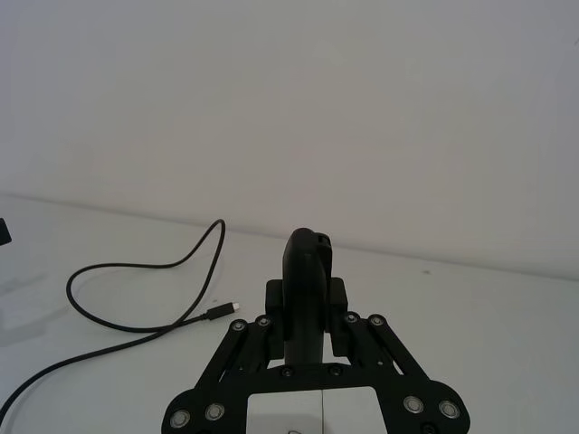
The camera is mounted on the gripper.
Pixel (323, 272) is at a depth of 0.155 m.
The additional distance from the camera to pixel (244, 74), beyond pixel (518, 365), is 0.124 m.
In this image, the depth of pixel (399, 16) is roughly 0.370 m.
